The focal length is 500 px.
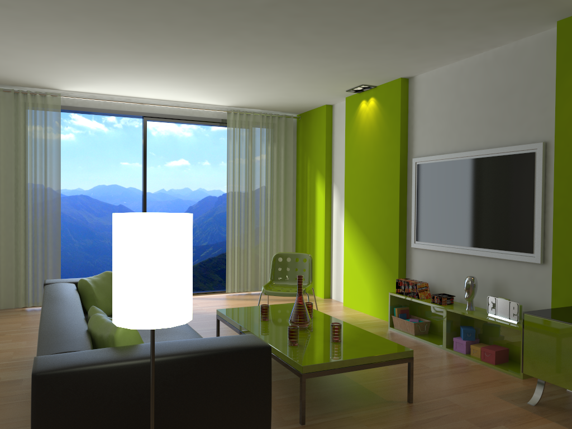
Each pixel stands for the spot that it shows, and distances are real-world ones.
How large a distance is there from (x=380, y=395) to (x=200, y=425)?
5.14 ft

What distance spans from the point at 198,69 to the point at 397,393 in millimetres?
3544

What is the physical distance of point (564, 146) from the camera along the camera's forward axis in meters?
3.56

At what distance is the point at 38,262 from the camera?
234 inches

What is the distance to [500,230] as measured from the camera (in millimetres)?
4159

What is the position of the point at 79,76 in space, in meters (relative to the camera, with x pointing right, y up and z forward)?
(-2.21, 1.48, 5.31)

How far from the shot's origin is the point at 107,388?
2.01 metres

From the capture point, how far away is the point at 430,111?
196 inches

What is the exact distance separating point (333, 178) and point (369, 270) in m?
1.52

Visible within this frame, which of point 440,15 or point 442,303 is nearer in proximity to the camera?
point 440,15

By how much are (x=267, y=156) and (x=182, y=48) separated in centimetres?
300

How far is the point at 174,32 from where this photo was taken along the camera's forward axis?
3.92 meters

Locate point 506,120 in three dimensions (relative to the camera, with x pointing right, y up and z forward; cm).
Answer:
(185, 79, 414)

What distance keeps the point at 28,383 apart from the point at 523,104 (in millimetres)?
4302

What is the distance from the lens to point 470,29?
3810 millimetres

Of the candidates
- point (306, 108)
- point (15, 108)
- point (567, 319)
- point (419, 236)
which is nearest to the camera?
point (567, 319)

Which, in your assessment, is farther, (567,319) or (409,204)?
(409,204)

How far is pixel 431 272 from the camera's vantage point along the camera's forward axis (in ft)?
16.3

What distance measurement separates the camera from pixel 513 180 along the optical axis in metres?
4.04

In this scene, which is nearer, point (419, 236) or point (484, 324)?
point (484, 324)

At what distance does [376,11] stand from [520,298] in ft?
8.26

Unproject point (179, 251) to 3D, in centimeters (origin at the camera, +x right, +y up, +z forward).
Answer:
(-38, -13, 175)

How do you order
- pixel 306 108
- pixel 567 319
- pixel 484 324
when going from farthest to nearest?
1. pixel 306 108
2. pixel 484 324
3. pixel 567 319
